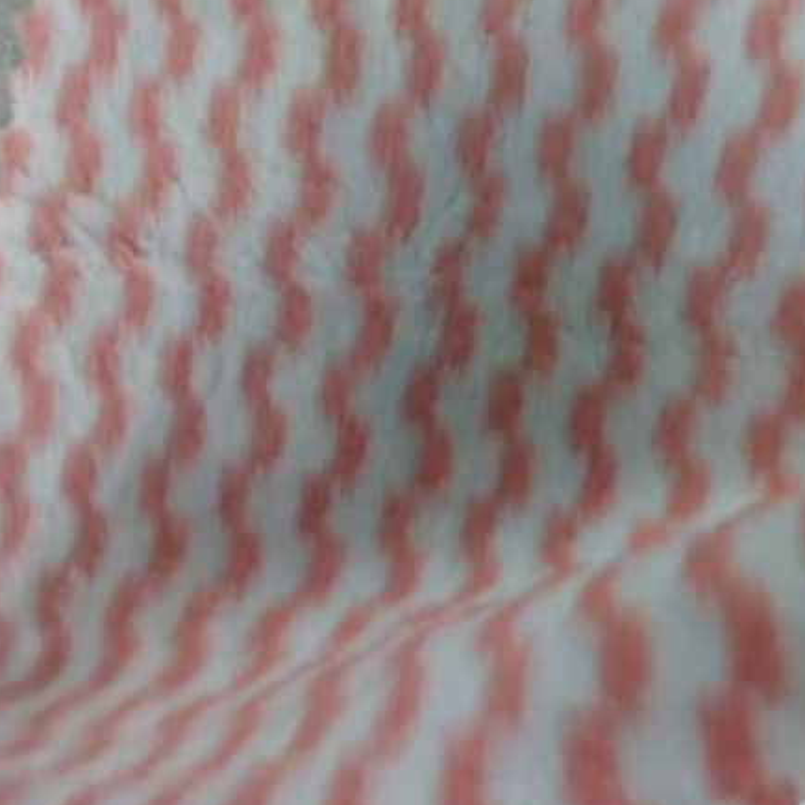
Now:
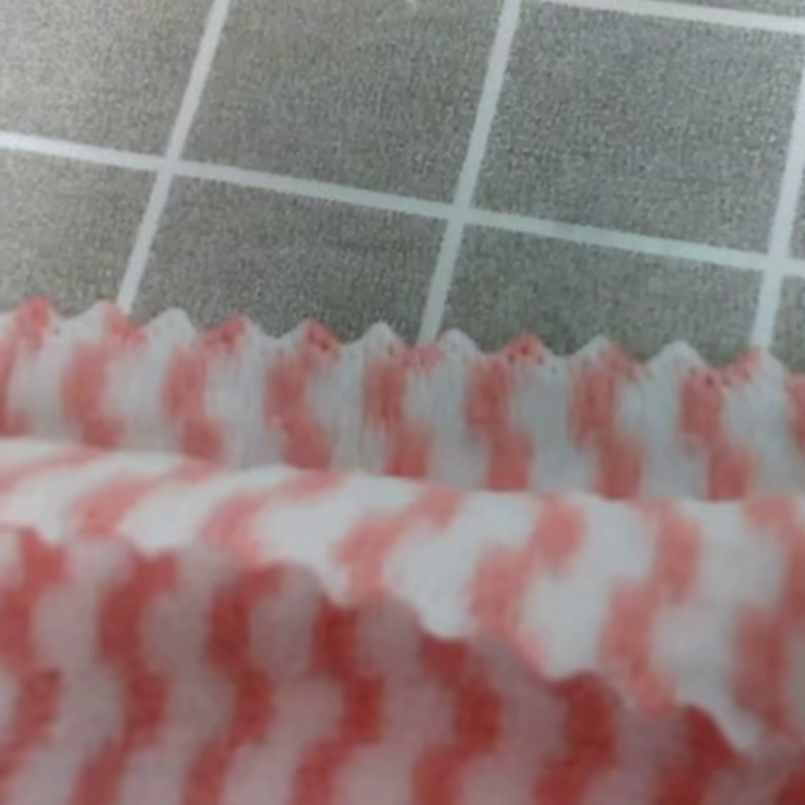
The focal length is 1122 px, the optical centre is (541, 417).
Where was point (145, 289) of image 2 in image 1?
out of view
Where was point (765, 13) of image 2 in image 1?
out of view
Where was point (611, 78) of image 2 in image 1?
out of view
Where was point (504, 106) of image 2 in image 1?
out of view
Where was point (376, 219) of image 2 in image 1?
out of view
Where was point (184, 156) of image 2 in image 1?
out of view
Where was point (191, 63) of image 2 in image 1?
out of view
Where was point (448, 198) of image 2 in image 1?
out of view
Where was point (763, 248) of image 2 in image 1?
out of view
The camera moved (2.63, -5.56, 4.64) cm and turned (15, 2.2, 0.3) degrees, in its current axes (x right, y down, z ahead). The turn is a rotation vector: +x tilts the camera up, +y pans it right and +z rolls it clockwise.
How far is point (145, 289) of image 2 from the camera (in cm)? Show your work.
Same point in image 1: out of view, so can't triangulate
Estimated depth ≈ 17.5 cm
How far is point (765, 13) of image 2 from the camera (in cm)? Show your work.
Same point in image 1: out of view, so can't triangulate
Estimated depth ≈ 17.6 cm
